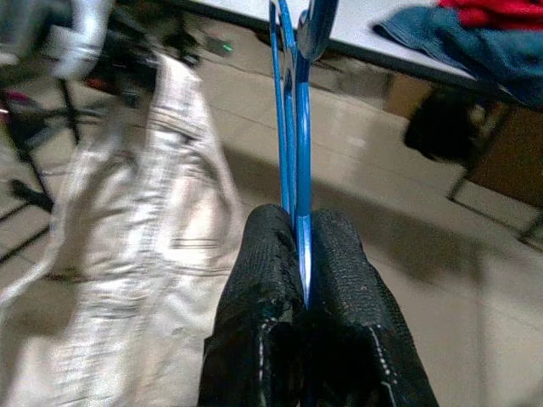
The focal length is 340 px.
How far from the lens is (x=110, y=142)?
0.321 meters

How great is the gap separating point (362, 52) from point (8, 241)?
103.6 centimetres

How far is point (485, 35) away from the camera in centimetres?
48.7

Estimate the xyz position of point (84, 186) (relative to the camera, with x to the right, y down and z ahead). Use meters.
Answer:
(-0.171, -0.012, 0.312)

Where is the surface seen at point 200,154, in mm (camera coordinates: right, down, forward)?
(-68, -43, 329)

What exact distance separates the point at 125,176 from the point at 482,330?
40.95 inches

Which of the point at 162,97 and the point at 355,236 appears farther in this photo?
the point at 162,97

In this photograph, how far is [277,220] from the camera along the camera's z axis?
79 mm

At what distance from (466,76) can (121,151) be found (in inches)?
19.31

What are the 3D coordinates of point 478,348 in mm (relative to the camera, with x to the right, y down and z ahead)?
(561, 402, 919)

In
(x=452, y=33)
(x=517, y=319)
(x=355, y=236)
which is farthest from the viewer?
(x=517, y=319)

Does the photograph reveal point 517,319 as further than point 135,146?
Yes

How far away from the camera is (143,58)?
303mm

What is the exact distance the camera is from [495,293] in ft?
3.423

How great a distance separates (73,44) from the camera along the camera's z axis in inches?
10.13

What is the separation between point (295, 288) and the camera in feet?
0.199

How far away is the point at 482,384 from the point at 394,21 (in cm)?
88.4

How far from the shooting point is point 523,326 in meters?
0.976

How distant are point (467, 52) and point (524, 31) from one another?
2.70 inches

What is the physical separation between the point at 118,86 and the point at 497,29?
0.529 meters

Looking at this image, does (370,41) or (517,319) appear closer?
(370,41)

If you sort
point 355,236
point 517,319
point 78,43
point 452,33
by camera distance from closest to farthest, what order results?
point 355,236 < point 78,43 < point 452,33 < point 517,319

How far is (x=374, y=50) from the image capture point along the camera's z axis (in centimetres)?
53.8
